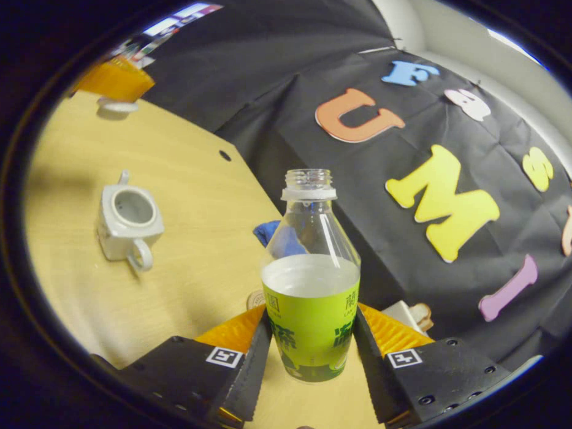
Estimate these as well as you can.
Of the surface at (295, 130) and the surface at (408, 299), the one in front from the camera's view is the surface at (408, 299).
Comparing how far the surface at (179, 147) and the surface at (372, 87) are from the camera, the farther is the surface at (372, 87).
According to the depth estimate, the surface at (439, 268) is 441 mm from the camera.
